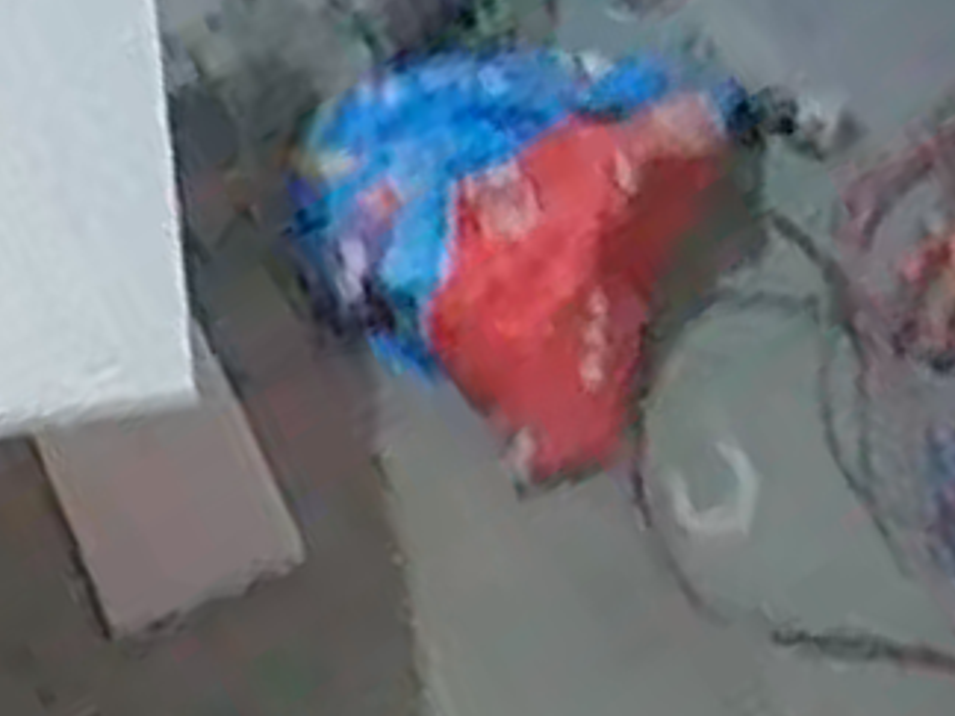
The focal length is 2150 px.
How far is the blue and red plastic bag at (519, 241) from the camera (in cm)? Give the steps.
Endpoints: (292, 188), (725, 188)
Actual size ≈ 29.1 cm
Apparent size = 725 - 292 = 433 px
Depth = focal length × actual size / apparent size = 2150 × 29.1 / 433 = 144.5 cm
